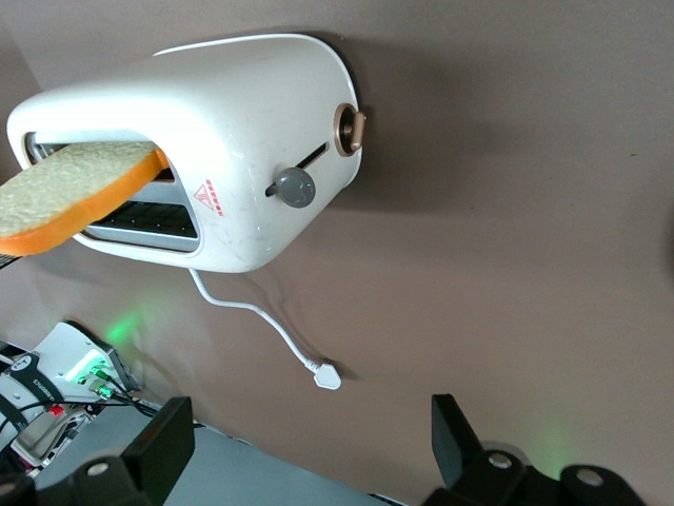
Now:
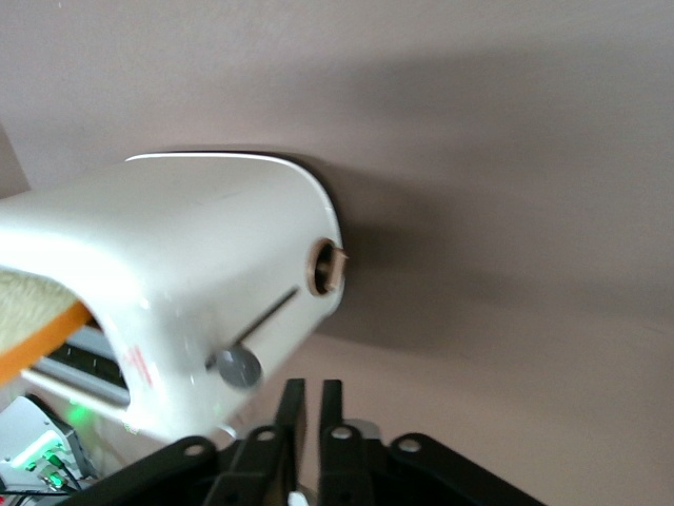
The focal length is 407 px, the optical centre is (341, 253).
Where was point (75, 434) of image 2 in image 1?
[115, 352]
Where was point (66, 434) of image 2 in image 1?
[108, 352]
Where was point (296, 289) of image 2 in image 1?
[327, 145]
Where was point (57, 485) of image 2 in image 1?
[107, 395]
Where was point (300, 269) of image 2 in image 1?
[329, 127]
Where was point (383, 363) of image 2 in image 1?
[400, 226]
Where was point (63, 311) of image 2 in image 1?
[139, 162]
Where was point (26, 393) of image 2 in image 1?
[65, 320]
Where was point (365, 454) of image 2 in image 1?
on the gripper
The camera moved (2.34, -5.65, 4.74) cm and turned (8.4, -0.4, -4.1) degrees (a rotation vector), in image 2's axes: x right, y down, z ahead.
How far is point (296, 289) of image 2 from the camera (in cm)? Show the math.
In image 1: (327, 145)
Lens distortion: small
Without the rotation = (327, 145) rotated by (-8.4, 0.4, 4.1) degrees = (336, 206)
Parallax in y = 206 − 289 = -83 px
Pixels from centre = 206 − 253 = -47 px
Depth = (focal length × move down − pixels from centre × move ahead) / parallax = (407 × (-5.65) − (-47) × 4.74) / (-83) = (-2299.55 − (-222.78)) / (-83) = -2076.77 / (-83) = 25.0 cm
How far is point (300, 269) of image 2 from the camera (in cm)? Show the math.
In image 1: (329, 127)
Lens distortion: small
Without the rotation = (329, 127) rotated by (-8.4, 0.4, 4.1) degrees = (339, 190)
Parallax in y = 190 − 269 = -79 px
Pixels from centre = 190 − 253 = -63 px
Depth = (focal length × move down − pixels from centre × move ahead) / parallax = (407 × (-5.65) − (-63) × 4.74) / (-79) = (-2299.55 − (-298.62)) / (-79) = -2000.93 / (-79) = 25.3 cm
